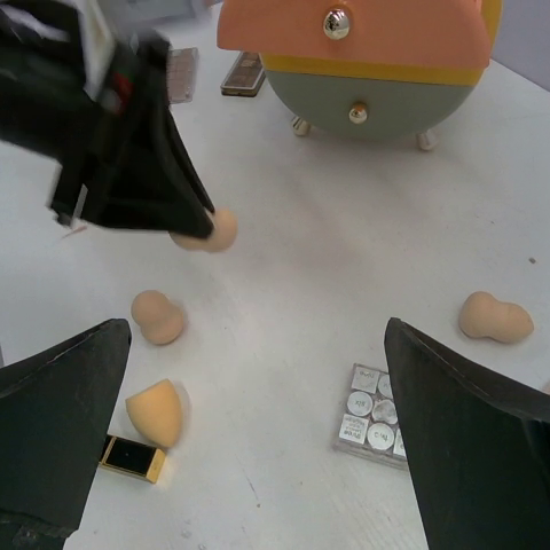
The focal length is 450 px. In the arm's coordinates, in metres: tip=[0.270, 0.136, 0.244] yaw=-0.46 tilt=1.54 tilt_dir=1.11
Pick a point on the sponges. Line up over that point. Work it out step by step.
Sponges: pixel (157, 316)
Going straight down, the gripper lands at: (290, 491)
Gap right in the image ≈ -0.110 m
Gap up in the image ≈ 0.131 m
Image right, in the arm's axes = (cos(yaw), sin(yaw)) = (cos(-0.46), sin(-0.46)) = (0.896, -0.444)
Image up, in the arm's axes = (-sin(yaw), cos(yaw)) = (0.444, 0.896)
Move = gap right × image right + gap up × image up = -0.110 × (0.896, -0.444) + 0.131 × (0.444, 0.896) = (-0.040, 0.166) m
Target = tip + move = (0.270, 0.136) + (-0.040, 0.166) = (0.230, 0.302) m
Length of the move = √((-0.040)² + 0.166²) = 0.171 m
Already lined up (within 0.02 m)? 0.171 ≥ 0.02, so no
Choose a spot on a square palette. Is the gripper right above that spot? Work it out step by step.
Square palette: pixel (371, 417)
Going straight down, the gripper lands at: (290, 491)
Gap right in the image ≈ 0.064 m
Gap up in the image ≈ 0.049 m
Image right, in the arm's axes = (cos(yaw), sin(yaw)) = (cos(-0.46), sin(-0.46)) = (0.896, -0.444)
Image up, in the arm's axes = (-sin(yaw), cos(yaw)) = (0.444, 0.896)
Move = gap right × image right + gap up × image up = 0.064 × (0.896, -0.444) + 0.049 × (0.444, 0.896) = (0.079, 0.015) m
Target = tip + move = (0.270, 0.136) + (0.079, 0.015) = (0.349, 0.151) m
Length of the move = √(0.079² + 0.015²) = 0.080 m
Lined up (within 0.02 m)? 0.080 ≥ 0.02, so no
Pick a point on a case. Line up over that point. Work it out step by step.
Case: pixel (132, 458)
Going straight down, the gripper lands at: (290, 491)
Gap right in the image ≈ -0.117 m
Gap up in the image ≈ 0.019 m
Image right, in the arm's axes = (cos(yaw), sin(yaw)) = (cos(-0.46), sin(-0.46)) = (0.896, -0.444)
Image up, in the arm's axes = (-sin(yaw), cos(yaw)) = (0.444, 0.896)
Move = gap right × image right + gap up × image up = -0.117 × (0.896, -0.444) + 0.019 × (0.444, 0.896) = (-0.096, 0.069) m
Target = tip + move = (0.270, 0.136) + (-0.096, 0.069) = (0.174, 0.205) m
Length of the move = √((-0.096)² + 0.069²) = 0.118 m
Already lined up (within 0.02 m)? 0.118 ≥ 0.02, so no
